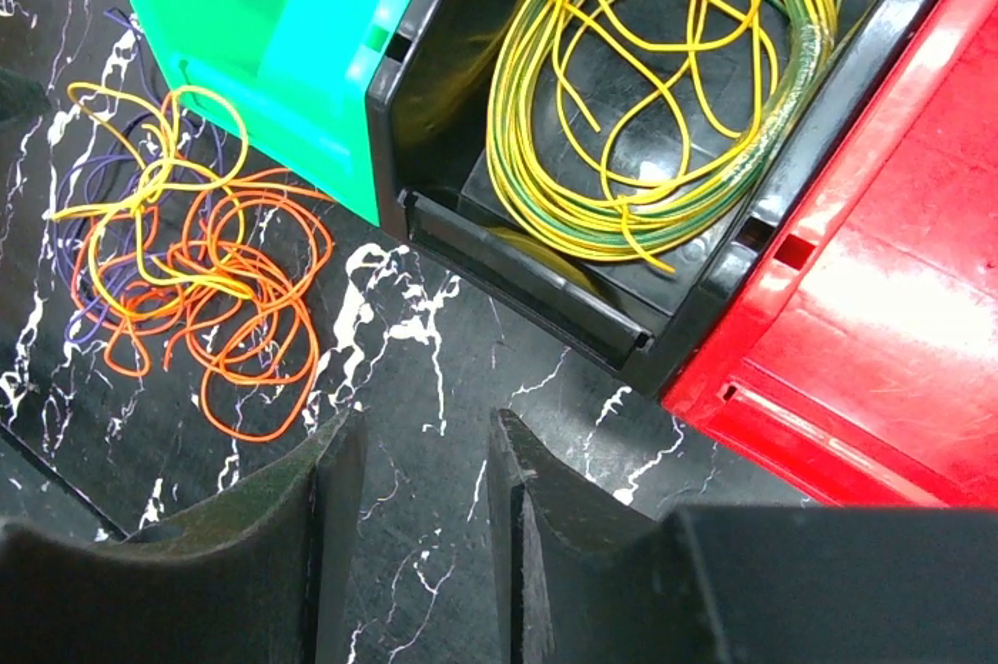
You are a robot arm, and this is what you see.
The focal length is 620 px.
After going 6.1 cm forward, am I still short of the coil at (647, 128)? (yes/no) Answer: yes
Can you tell me the distance from the gripper's fingers to the red bin at (904, 328)? Use a full sentence. Answer: Measured at the fingertips, my distance to the red bin at (904, 328) is 16.6 cm.
does the tool need to go right to center on the black bin at (519, 271)
(yes/no) Answer: yes
Along the approach axis only, how far from the fingertips to the black bin at (519, 271)? Use a full sentence. Answer: Only counting the approach direction, the black bin at (519, 271) is forward of the fingertip plane by 7.0 cm.
How much left-right adjustment before the fingers are lined up with the coil at (647, 128)? Use a full sentence. Answer: To line the gripper up with the coil at (647, 128), it needs to move 8.1 cm right.
